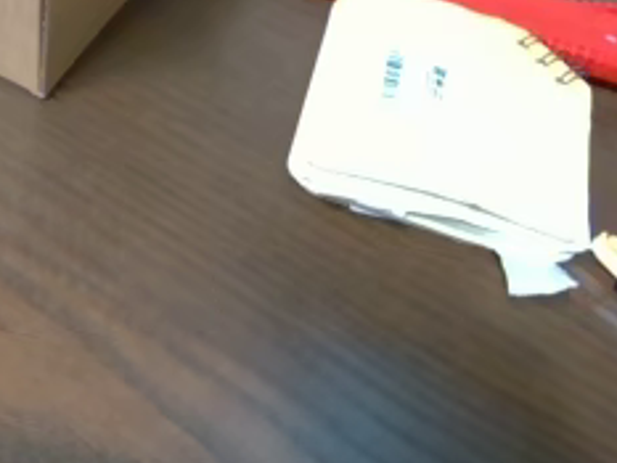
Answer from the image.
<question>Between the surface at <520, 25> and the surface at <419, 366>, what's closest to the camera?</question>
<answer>surface at <419, 366></answer>
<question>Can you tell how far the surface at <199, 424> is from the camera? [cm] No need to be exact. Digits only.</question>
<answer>20</answer>
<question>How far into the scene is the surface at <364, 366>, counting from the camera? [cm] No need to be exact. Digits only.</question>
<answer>23</answer>
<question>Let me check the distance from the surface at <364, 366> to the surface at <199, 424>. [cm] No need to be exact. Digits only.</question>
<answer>5</answer>
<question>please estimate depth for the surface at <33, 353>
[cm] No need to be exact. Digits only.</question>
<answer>20</answer>
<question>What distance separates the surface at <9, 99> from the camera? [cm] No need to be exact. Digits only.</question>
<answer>24</answer>
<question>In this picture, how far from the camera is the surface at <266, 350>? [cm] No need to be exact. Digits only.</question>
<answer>22</answer>
